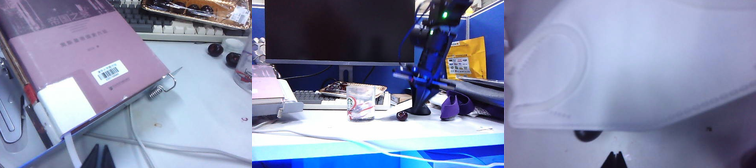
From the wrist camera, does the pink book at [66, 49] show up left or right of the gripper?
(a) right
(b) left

b

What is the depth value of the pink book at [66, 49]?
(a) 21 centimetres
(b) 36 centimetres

a

